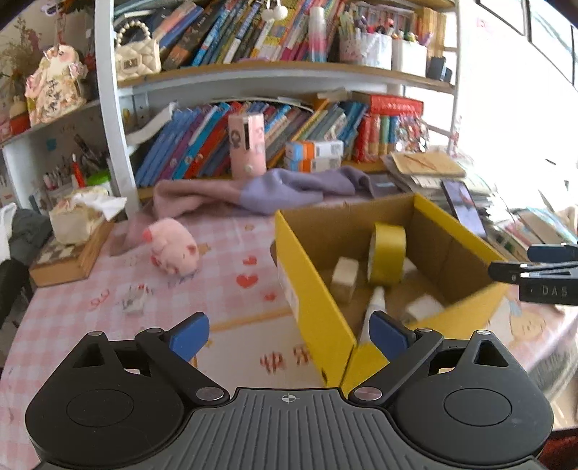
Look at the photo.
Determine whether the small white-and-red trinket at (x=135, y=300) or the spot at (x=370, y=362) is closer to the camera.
the spot at (x=370, y=362)
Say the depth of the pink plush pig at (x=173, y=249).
~387 millimeters
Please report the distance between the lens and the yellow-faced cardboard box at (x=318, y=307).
~245 millimeters
